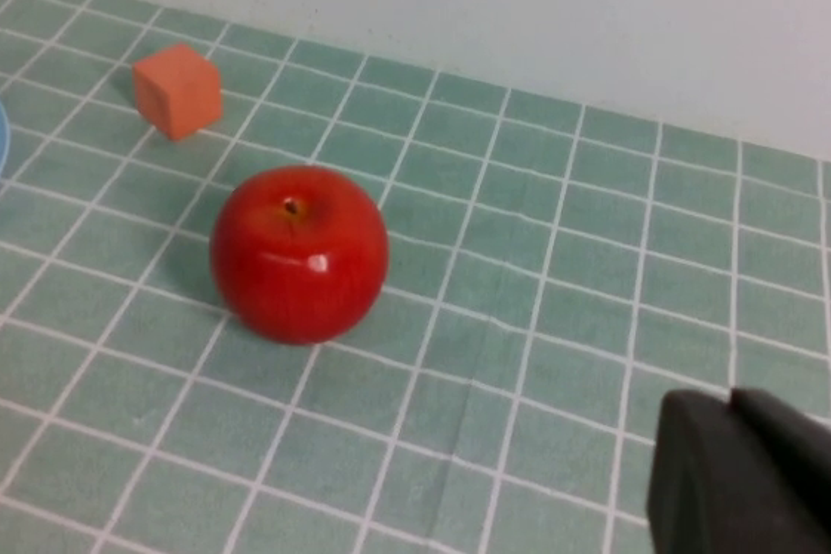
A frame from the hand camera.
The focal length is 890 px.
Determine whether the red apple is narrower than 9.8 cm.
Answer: yep
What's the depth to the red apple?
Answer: 37.6 cm
